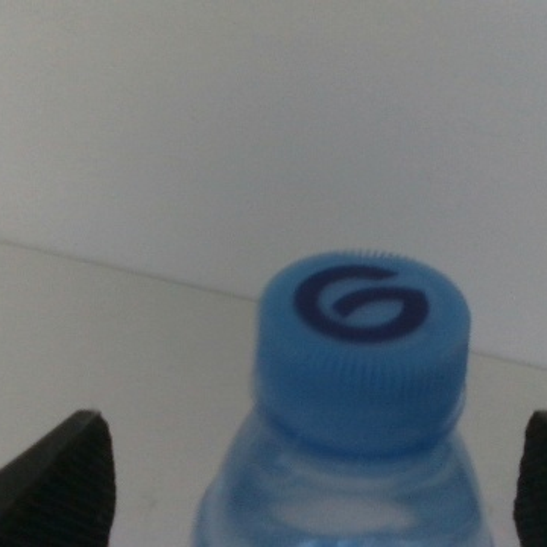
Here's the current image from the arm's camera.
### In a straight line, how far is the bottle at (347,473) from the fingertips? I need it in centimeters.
16.4cm

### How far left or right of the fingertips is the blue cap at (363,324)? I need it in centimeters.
right 3.2cm

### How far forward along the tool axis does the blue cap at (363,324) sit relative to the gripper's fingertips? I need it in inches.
8.2in

